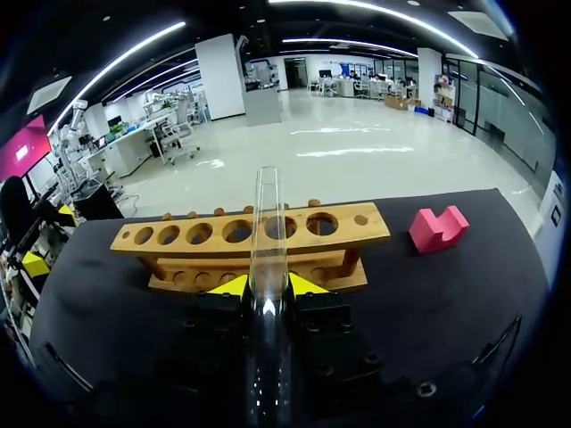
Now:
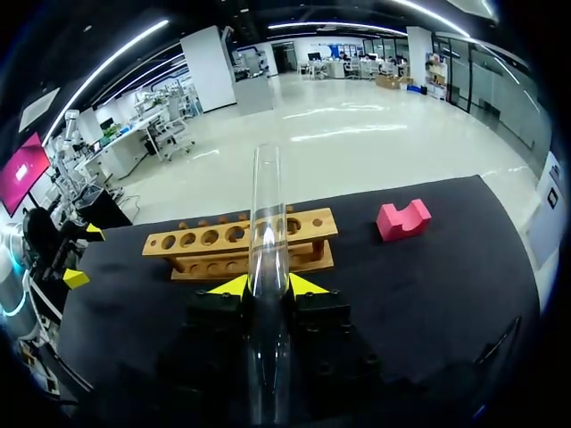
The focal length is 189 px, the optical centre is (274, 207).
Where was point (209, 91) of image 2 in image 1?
[218, 99]
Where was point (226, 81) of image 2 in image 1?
[236, 90]
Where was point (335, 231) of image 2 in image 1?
[384, 232]
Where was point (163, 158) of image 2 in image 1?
[167, 161]
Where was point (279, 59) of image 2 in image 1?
[290, 74]
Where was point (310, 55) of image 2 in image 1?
[320, 72]
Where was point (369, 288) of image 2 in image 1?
[408, 312]
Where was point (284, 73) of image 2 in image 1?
[294, 89]
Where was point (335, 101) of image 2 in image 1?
[344, 118]
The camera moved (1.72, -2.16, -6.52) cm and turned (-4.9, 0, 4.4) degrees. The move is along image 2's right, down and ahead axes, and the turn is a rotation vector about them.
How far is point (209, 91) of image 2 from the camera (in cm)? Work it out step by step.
Match in image 1: (218, 99)
Lens distortion: too large to triangulate
Depth ≈ 389.5 cm
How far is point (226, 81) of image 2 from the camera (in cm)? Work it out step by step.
Match in image 1: (236, 90)
Lens distortion: too large to triangulate
Depth ≈ 377.5 cm
